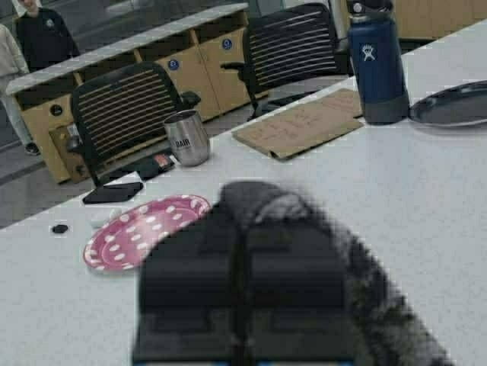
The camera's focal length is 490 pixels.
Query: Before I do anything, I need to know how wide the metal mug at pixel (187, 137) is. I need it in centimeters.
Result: That'd be about 7.7 cm.
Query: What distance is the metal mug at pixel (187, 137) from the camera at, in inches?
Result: Looks like 37.4 in.
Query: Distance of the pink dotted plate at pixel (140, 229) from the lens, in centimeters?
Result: I'd estimate 79.5 cm.
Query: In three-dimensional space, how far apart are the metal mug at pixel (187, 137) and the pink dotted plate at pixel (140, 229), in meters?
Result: Around 0.229 m.
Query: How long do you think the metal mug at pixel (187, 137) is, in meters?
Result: Somewhere around 0.116 m.
